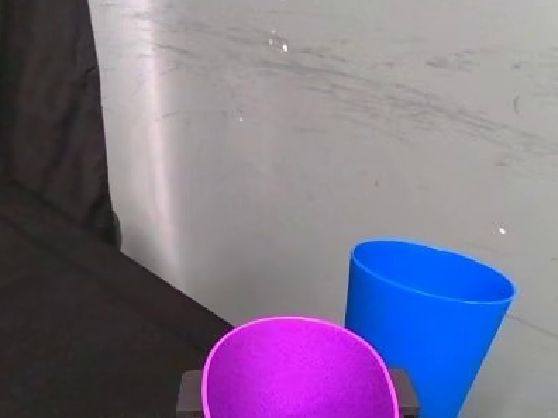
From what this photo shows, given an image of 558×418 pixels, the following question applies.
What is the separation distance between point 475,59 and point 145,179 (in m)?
0.697

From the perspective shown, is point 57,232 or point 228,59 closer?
point 57,232

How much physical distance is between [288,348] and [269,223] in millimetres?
673

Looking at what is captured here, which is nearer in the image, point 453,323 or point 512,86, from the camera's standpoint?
point 453,323

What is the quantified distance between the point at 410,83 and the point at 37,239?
441 millimetres

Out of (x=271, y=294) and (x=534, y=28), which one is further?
(x=271, y=294)

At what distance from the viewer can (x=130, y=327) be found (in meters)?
0.470

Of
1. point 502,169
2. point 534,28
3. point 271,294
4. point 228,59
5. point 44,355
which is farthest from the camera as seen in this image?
point 271,294

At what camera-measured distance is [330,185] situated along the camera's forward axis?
0.728 metres

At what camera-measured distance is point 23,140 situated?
0.817m

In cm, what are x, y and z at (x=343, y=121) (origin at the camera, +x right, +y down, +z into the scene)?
(7.8, -10.7, 68.3)

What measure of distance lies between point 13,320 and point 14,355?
0.165ft

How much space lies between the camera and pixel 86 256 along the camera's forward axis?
57.3cm

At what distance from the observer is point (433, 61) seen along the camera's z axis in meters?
0.576

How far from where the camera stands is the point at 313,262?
2.605ft

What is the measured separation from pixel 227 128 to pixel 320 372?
2.333 ft

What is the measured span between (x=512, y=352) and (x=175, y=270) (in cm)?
66.9

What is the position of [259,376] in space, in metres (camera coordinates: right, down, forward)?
(-0.006, 0.051, 0.168)

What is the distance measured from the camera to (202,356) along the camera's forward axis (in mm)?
441

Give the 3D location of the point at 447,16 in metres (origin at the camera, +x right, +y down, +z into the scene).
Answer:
(0.165, -0.190, 0.553)

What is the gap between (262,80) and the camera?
764 millimetres

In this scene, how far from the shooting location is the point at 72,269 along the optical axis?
54.9 centimetres

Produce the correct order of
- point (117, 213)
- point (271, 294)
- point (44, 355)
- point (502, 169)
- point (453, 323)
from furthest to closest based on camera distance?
1. point (117, 213)
2. point (271, 294)
3. point (502, 169)
4. point (44, 355)
5. point (453, 323)
